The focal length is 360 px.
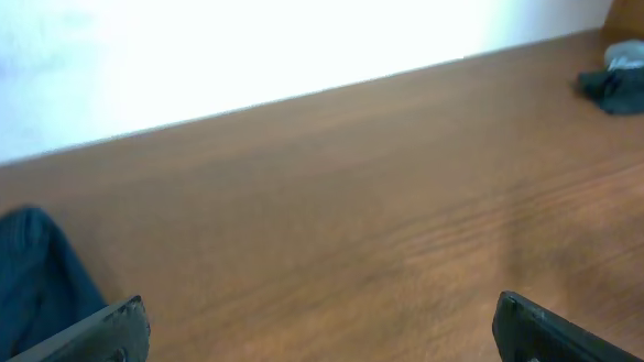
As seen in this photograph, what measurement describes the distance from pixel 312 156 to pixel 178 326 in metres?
0.26

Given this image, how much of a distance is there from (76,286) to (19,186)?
0.27 meters

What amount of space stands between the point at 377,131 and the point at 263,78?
0.23 m

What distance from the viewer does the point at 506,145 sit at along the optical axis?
17.94 inches

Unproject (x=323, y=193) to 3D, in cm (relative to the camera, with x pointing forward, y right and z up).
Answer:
(40.4, 0.1, -1.4)

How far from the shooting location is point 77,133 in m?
0.54

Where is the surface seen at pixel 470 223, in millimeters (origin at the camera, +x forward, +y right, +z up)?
(343, 144, -42)

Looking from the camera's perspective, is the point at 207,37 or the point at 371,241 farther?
the point at 207,37

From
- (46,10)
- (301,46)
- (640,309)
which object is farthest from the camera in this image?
(301,46)

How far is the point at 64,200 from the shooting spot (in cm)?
42.8

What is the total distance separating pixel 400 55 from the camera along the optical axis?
692mm

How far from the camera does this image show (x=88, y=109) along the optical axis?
53.4 cm

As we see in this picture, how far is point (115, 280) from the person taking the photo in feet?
1.05

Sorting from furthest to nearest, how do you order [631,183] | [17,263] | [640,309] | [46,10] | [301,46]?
[301,46]
[46,10]
[631,183]
[17,263]
[640,309]

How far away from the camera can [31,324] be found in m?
0.24

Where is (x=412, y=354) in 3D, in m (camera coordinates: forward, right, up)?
(0.242, 0.062, -0.119)

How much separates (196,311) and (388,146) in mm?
308

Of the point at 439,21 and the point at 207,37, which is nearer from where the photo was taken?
the point at 207,37

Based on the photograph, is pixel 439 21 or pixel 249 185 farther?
pixel 439 21

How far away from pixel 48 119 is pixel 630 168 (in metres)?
0.76

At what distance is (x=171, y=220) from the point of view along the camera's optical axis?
1.257ft

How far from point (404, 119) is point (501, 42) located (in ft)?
1.36

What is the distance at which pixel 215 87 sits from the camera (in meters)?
0.59
